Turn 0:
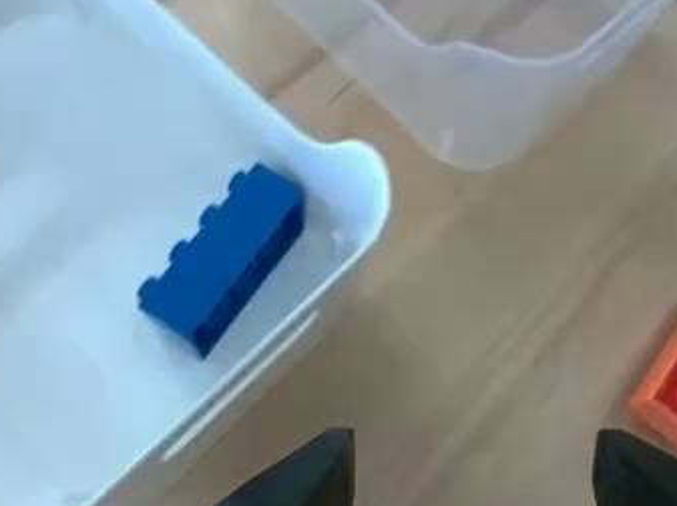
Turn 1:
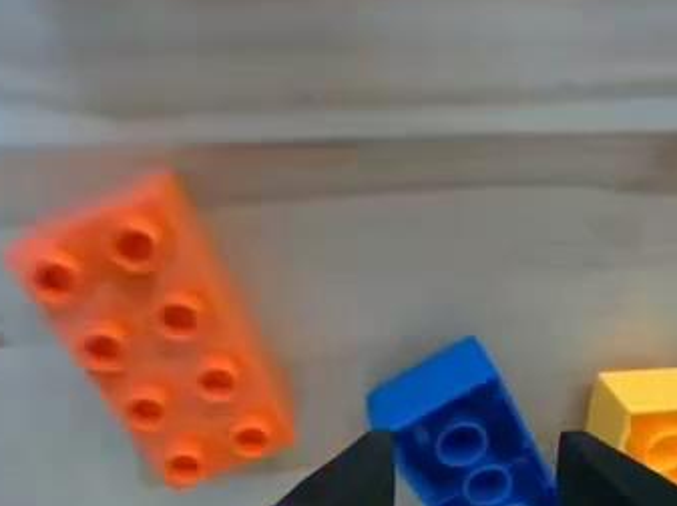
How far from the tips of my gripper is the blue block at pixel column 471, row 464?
42 millimetres.
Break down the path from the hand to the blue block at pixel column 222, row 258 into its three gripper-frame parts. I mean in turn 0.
78 millimetres left, 11 millimetres up and 114 millimetres forward to get there.
